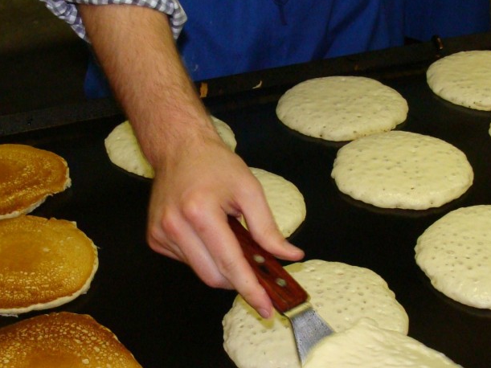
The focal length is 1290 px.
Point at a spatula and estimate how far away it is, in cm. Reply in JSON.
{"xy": [284, 292], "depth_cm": 79.0}
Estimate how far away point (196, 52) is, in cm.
115.8
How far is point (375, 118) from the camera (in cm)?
111.2
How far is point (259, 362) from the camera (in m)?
0.871
